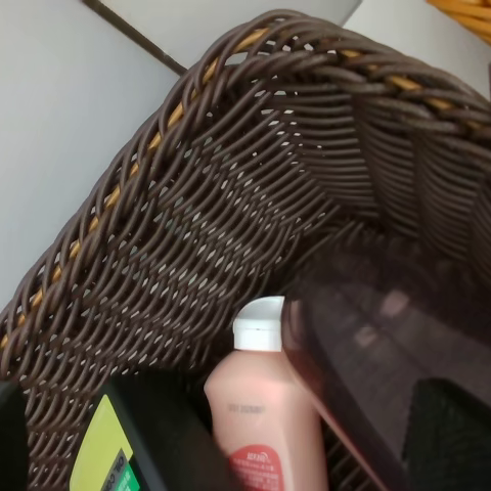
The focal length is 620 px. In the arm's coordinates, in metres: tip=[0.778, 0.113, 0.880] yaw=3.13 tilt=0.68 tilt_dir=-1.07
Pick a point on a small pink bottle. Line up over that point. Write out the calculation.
Small pink bottle: at (263, 419)
Spot straight below the gripper: (321, 381)
Offset right in the image ≈ -0.021 m
Offset up in the image ≈ -0.013 m
Image right, in the arm's axes = (cos(yaw), sin(yaw)) = (cos(3.13), sin(3.13)) = (-1.000, 0.012)
Image up, in the arm's axes = (-sin(yaw), cos(yaw)) = (-0.012, -1.000)
Move = offset right · image right + offset up · image up = -0.021 · (-1.000, 0.012) + (-0.013) · (-0.012, -1.000) = (0.021, 0.013) m
Goal = tip + move = (0.778, 0.113) + (0.021, 0.013) = (0.799, 0.126) m
Length of the move = √(0.021² + 0.013²) = 0.025 m
Lined up already (within 0.02 m)? 0.025 ≥ 0.02, so no
